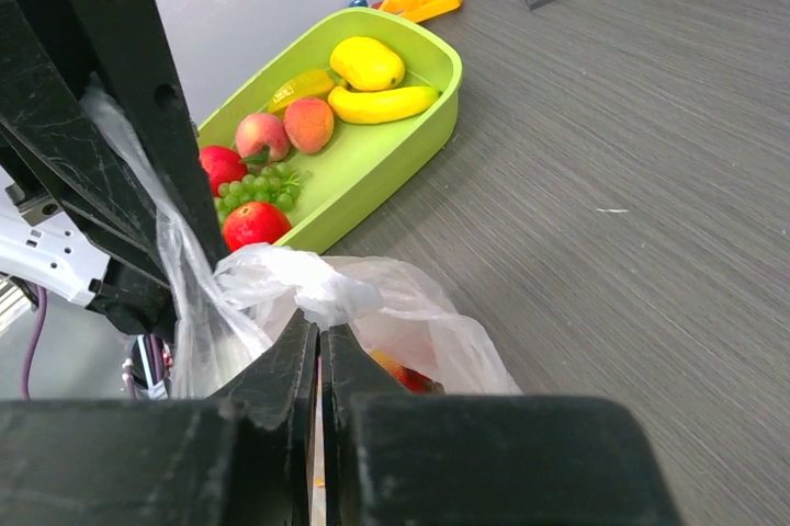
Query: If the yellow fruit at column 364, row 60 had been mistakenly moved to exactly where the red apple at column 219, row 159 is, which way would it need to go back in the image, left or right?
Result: Right.
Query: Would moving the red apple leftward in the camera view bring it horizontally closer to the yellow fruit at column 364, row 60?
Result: No.
